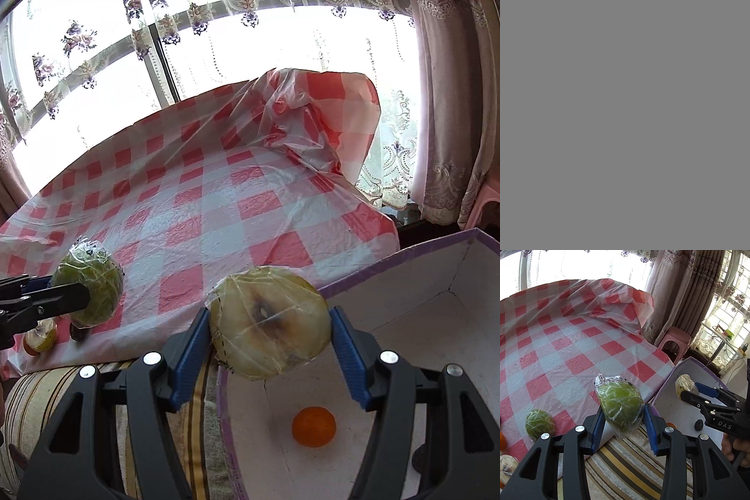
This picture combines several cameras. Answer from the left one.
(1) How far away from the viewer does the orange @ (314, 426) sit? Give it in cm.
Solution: 16.9 cm.
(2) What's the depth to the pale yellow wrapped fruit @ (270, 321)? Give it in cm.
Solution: 11.1 cm.
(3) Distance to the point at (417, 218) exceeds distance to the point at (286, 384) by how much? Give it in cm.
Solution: 75.0 cm.
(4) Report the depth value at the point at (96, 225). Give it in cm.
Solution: 49.9 cm.
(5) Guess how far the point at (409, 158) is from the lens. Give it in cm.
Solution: 83.4 cm.
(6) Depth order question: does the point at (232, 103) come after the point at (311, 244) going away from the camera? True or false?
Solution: True.
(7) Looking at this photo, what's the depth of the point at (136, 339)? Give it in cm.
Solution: 21.4 cm.
